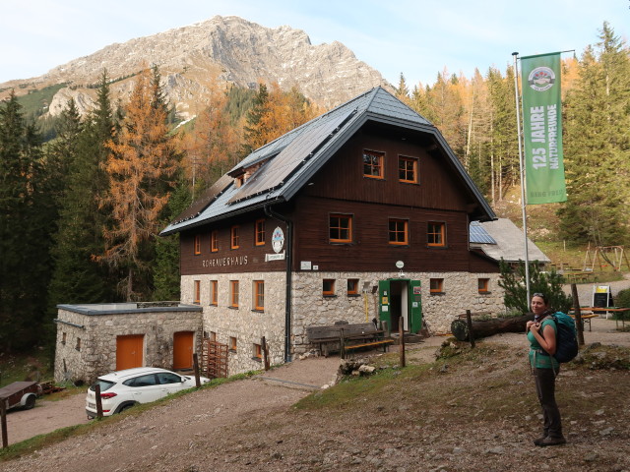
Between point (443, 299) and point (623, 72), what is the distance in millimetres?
38182

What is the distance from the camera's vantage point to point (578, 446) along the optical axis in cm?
559

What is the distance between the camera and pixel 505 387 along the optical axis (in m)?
8.29

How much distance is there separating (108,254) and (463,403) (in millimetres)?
32055

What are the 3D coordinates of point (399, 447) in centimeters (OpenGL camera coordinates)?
(122, -308, -669)

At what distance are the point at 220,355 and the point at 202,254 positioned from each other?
6041mm

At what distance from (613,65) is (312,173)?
43584mm

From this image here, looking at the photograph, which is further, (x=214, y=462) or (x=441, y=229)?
(x=441, y=229)

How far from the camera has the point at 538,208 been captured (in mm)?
53312

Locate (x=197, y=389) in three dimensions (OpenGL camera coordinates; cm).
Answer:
(-391, -512, -1528)

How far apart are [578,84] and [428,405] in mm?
49897

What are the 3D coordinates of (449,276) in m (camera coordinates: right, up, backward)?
(6.21, -1.89, -21.28)

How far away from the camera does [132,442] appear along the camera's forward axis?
10.7 metres

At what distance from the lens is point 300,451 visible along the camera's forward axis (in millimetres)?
7305

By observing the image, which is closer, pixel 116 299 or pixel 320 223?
pixel 320 223

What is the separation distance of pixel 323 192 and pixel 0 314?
3020cm

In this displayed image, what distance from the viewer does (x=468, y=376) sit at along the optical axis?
969cm

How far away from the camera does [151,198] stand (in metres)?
34.5

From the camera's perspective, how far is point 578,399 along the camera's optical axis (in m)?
7.05

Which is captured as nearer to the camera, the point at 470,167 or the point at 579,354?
the point at 579,354

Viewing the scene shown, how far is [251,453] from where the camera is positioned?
7.70m

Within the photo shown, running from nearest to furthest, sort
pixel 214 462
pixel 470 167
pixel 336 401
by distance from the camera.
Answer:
pixel 214 462 → pixel 336 401 → pixel 470 167

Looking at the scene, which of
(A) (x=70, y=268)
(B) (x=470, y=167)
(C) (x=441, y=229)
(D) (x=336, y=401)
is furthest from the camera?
(B) (x=470, y=167)
